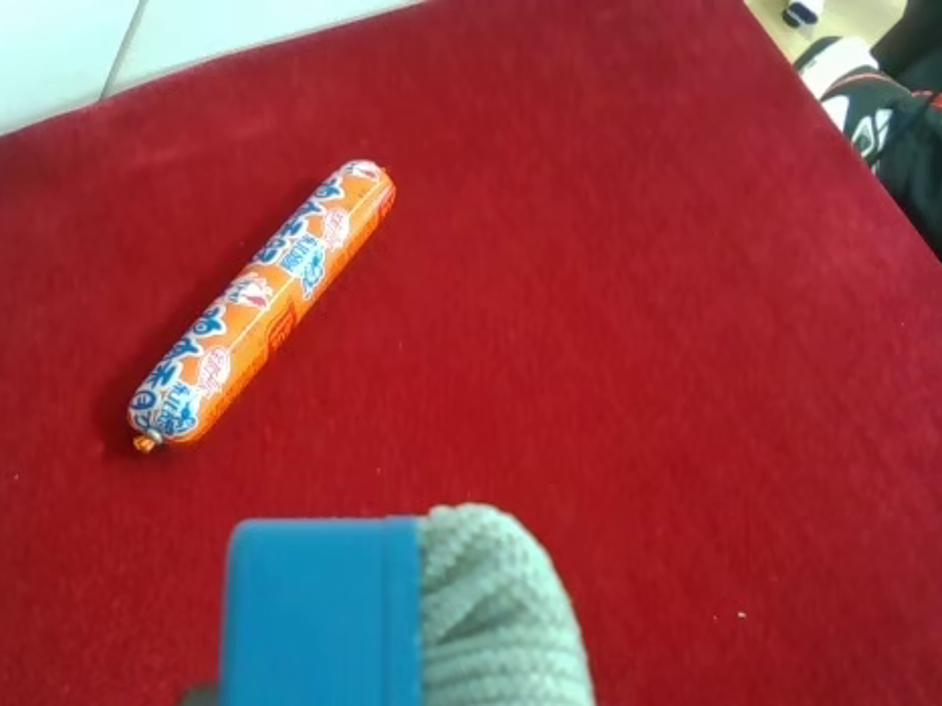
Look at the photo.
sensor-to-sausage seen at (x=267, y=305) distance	17.9 inches
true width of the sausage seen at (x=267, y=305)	1.1 inches
